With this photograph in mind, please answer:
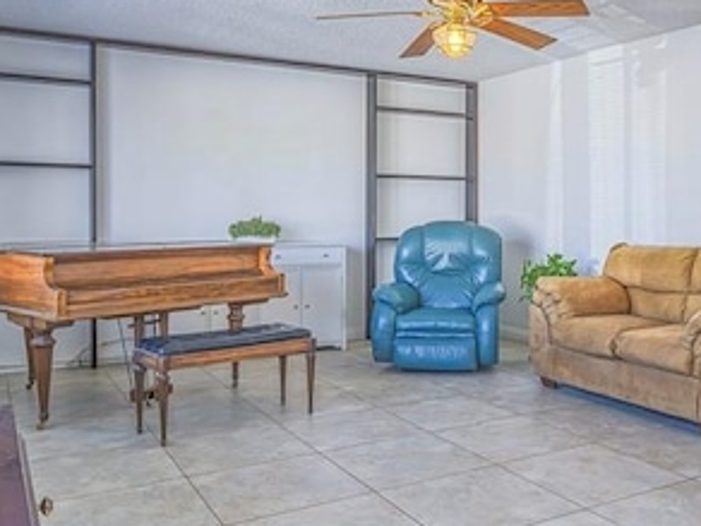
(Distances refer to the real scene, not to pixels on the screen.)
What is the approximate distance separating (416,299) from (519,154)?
6.61 ft

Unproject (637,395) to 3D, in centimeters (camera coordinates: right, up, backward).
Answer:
(167, -76, -439)

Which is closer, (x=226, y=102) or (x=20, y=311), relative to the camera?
(x=20, y=311)

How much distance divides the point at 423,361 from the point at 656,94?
2609 mm

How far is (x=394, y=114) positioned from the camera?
7.35 metres

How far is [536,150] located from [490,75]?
3.04ft

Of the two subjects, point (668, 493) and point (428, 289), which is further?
point (428, 289)

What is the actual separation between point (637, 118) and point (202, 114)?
3.50 m

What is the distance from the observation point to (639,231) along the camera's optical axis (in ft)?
18.8

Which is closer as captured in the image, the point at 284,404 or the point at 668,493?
the point at 668,493

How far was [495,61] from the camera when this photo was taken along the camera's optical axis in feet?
21.6

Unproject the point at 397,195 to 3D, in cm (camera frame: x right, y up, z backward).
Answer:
(48, 65, -747)

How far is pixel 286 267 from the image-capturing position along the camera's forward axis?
654cm

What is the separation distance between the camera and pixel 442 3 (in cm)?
355

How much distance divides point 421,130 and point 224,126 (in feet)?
6.21

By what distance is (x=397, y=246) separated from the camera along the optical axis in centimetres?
682

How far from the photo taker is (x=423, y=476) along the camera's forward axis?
357 centimetres

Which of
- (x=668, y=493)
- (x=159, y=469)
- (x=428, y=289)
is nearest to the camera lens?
(x=668, y=493)

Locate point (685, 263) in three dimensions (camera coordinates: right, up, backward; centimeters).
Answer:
(220, 0, -488)

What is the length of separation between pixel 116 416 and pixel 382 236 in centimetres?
326

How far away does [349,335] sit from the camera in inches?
284

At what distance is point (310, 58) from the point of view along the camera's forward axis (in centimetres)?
667

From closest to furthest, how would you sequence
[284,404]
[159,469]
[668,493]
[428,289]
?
[668,493]
[159,469]
[284,404]
[428,289]
